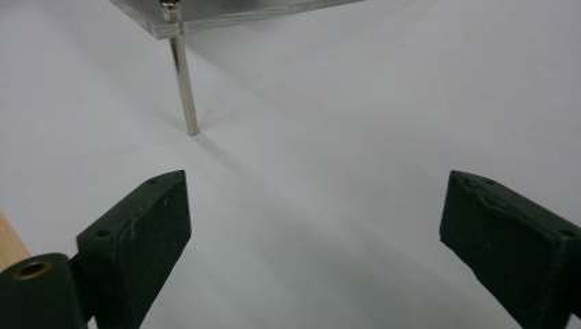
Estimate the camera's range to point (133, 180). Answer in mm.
151 millimetres
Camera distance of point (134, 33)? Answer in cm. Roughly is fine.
23 centimetres
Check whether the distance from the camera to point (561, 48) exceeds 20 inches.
no
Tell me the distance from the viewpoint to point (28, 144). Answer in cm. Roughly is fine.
17 centimetres
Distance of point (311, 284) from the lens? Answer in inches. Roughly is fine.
5 inches
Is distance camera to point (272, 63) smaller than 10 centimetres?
no
